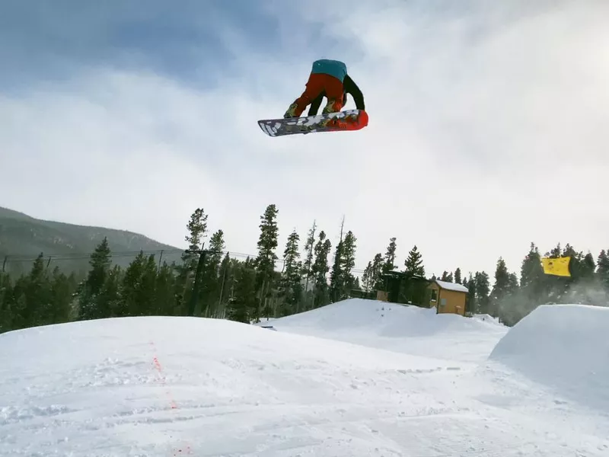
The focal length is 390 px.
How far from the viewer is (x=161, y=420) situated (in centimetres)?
501

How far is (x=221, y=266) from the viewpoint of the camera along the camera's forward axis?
60250 millimetres

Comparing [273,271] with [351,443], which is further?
[273,271]

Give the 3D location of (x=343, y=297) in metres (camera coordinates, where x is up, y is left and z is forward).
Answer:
(-9.75, -5.55, 55.31)

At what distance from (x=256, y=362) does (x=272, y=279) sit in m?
35.2

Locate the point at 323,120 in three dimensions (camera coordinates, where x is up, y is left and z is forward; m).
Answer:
(1.95, -0.34, 7.07)

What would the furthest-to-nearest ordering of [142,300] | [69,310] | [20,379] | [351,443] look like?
[69,310]
[142,300]
[20,379]
[351,443]

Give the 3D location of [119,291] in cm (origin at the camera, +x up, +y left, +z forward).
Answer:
(-706, 2085, 4397)

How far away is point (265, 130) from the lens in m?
7.73

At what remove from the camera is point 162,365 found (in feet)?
23.1

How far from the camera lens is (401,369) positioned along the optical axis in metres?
8.95

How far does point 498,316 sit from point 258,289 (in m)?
44.0

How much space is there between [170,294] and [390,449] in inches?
1657

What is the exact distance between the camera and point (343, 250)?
5891cm

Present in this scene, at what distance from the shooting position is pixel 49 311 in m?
47.5

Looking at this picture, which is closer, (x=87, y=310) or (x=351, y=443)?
(x=351, y=443)

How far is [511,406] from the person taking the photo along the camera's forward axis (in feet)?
25.5

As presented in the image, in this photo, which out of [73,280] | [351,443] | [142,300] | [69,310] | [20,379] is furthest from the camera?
[73,280]

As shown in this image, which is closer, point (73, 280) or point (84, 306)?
point (84, 306)

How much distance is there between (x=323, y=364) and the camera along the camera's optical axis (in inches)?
322

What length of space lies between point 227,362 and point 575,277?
62.8 metres

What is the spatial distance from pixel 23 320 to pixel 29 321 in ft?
2.02

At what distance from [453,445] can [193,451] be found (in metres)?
3.33
